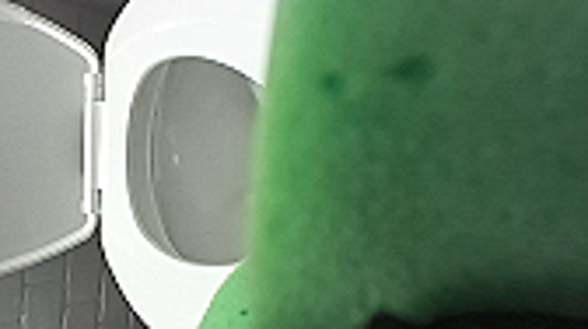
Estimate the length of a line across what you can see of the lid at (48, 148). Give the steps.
Actual size ≈ 31.8 cm
Opposite edges: (48, 257), (49, 26)
Apparent size = sqrt((49 - 48)^2 + (257 - 26)^2) = 231 px
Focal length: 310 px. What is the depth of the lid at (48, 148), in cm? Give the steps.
Depth = focal length * actual size / apparent size = 310 * 31.8 / 231 = 42.7 cm
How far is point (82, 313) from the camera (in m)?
0.773
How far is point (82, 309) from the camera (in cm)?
77.3
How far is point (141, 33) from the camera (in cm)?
35.7
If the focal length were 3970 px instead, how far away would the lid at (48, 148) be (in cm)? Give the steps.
Depth = focal length * actual size / apparent size = 3970 * 31.8 / 231 = 546.5 cm
